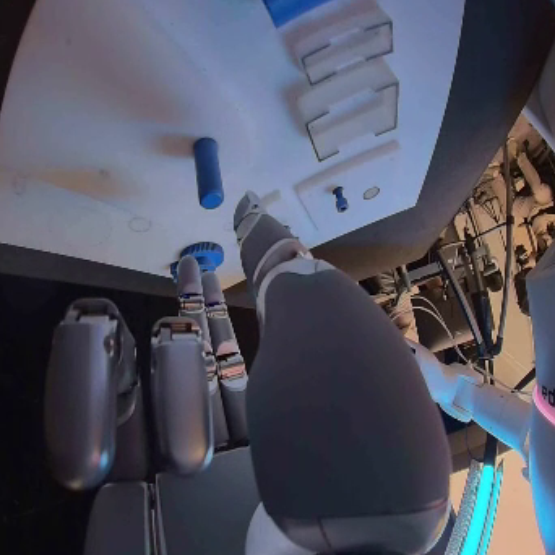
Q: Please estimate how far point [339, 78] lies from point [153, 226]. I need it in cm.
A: ~19.8 cm
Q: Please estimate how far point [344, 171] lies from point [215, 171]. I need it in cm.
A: ~13.4 cm
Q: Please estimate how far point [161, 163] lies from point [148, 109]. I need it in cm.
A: ~4.2 cm
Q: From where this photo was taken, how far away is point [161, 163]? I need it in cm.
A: ~14.8 cm
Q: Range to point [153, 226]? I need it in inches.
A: ~8.1 in
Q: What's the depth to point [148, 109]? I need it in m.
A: ~0.109 m
